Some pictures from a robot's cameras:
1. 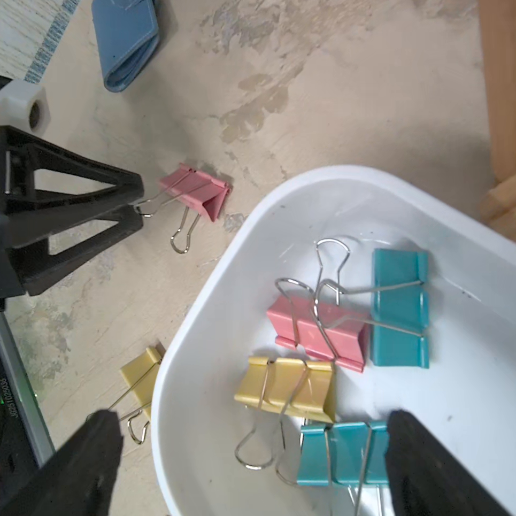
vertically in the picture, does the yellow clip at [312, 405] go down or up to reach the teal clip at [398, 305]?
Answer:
Up.
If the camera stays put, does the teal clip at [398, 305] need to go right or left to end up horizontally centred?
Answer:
Left.
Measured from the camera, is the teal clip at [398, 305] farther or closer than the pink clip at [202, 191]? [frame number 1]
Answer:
Closer.
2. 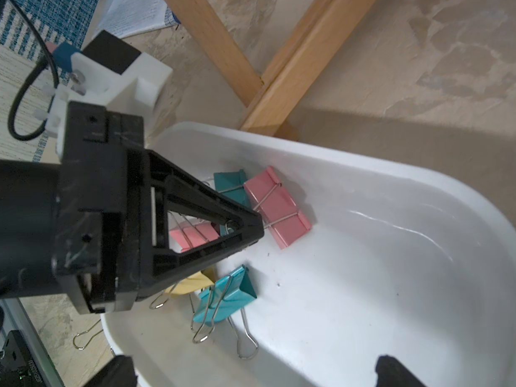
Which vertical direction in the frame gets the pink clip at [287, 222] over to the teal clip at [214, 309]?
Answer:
Down.
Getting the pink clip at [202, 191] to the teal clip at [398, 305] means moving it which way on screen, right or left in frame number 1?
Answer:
Right.
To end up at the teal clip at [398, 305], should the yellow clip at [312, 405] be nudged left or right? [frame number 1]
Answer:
Right.
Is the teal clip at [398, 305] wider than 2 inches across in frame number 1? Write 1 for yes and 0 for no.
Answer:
0
